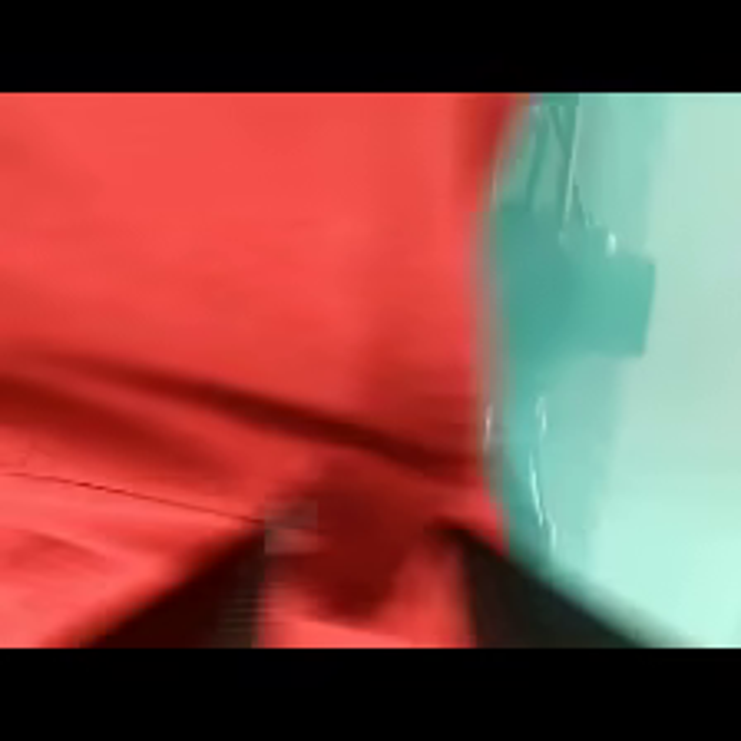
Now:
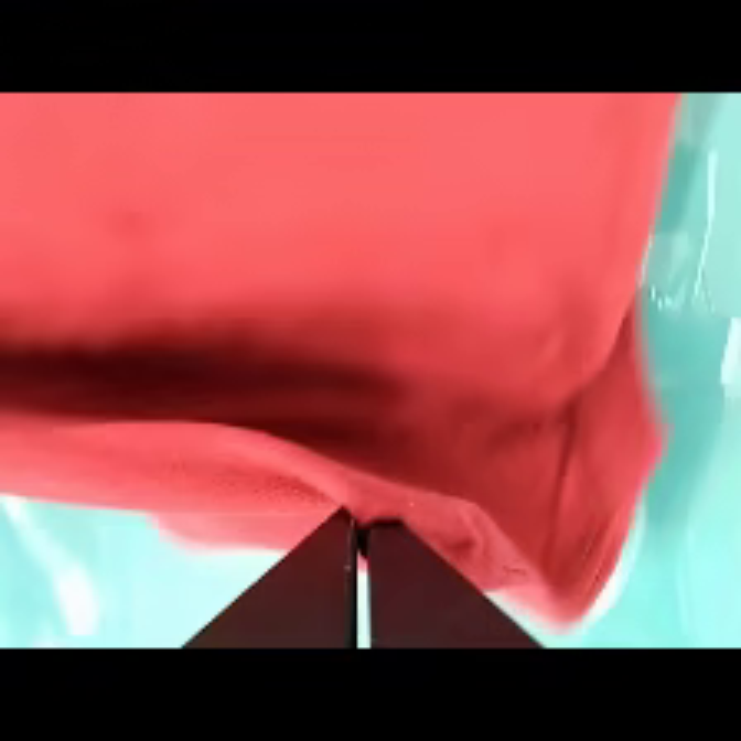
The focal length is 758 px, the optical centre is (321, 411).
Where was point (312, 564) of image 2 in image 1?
on the gripper
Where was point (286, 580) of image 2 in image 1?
on the gripper
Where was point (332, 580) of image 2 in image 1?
on the gripper
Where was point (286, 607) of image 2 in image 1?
on the gripper
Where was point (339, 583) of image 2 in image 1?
on the gripper
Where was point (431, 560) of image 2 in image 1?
on the gripper
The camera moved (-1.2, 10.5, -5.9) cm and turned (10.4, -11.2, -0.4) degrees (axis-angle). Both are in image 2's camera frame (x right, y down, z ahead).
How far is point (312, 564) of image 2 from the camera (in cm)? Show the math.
Match in image 1: it moves with the camera, so can't triangulate
Depth ≈ 13.3 cm
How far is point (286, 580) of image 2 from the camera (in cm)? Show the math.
Match in image 1: it moves with the camera, so can't triangulate
Depth ≈ 12.6 cm
